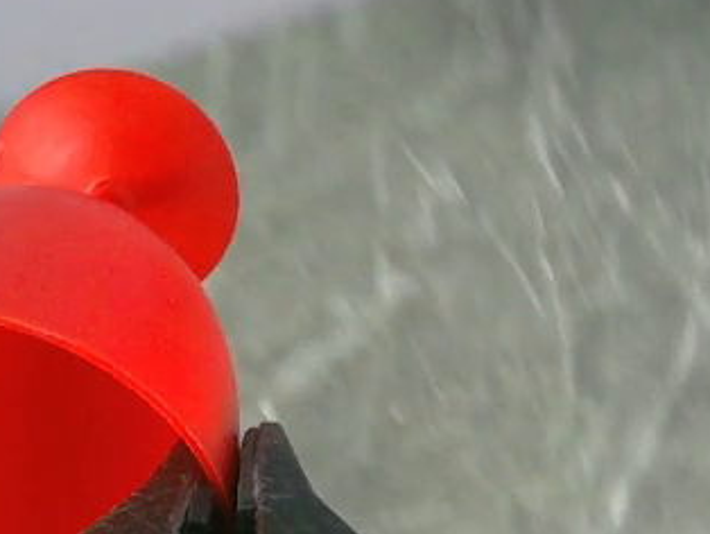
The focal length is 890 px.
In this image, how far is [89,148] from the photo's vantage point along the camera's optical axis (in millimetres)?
191

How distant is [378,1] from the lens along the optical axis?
1.950ft

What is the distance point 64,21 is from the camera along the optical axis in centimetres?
54.2

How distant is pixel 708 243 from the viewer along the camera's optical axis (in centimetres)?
52.0

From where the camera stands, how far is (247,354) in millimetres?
547

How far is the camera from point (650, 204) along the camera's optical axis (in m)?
0.531

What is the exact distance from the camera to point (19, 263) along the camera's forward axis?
0.376ft

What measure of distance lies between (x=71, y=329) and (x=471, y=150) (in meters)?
0.471

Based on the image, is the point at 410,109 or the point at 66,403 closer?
the point at 66,403

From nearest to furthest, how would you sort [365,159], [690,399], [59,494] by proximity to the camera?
[59,494], [690,399], [365,159]

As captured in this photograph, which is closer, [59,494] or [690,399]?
[59,494]

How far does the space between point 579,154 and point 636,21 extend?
9.0 cm

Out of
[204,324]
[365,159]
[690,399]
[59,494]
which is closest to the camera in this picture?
[204,324]

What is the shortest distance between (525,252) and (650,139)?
0.097 metres

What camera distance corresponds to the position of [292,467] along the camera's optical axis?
0.119m

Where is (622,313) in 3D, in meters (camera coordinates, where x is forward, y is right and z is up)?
(0.518, 0.151, -0.027)

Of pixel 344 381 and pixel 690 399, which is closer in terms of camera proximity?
pixel 690 399

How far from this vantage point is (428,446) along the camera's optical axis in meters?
0.515

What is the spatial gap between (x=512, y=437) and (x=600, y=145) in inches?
7.09

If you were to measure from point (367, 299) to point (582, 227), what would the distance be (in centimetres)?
13.2

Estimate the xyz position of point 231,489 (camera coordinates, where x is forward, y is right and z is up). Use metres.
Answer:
(0.114, -0.016, -0.029)

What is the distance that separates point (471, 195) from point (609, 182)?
0.260 ft

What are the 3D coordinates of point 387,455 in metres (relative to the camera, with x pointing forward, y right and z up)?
(0.517, 0.019, -0.110)
